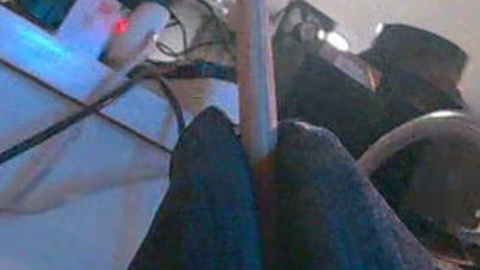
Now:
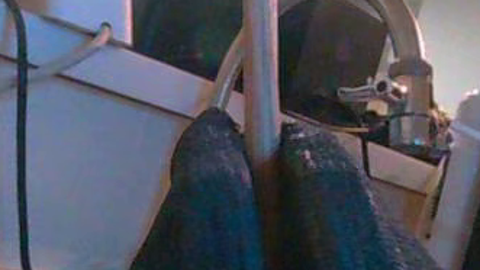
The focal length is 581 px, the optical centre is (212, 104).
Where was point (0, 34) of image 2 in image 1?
[162, 127]
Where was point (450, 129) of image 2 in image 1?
out of view
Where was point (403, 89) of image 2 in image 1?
out of view
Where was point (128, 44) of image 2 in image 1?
hidden
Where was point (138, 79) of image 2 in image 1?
hidden
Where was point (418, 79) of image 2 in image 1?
out of view
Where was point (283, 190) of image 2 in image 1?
on the gripper
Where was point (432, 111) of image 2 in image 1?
out of view
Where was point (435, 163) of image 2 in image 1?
out of view
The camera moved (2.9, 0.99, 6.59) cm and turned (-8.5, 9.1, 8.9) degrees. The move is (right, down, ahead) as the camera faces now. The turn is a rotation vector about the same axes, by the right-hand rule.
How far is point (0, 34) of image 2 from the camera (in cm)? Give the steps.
Same point in image 1: (162, 127)
Lens distortion: small
With the camera's turn undone = (162, 127) rotated by (8.5, -9.1, -8.9) degrees = (64, 55)
Disparity in x = 64 − 0 = 64 px
Pixels from centre = 64 − 212 = -148 px
Depth = (focal length × move right − pixels from centre × move ahead) ÷ disparity = (581 × 2.9 − (-148) × 6.59) ÷ 64 = (1684.9 − (-975.32)) ÷ 64 = 2660.22 ÷ 64 = 41.6 cm
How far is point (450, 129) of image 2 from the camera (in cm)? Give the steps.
Same point in image 1: out of view, so can't triangulate
Depth ≈ 35.1 cm
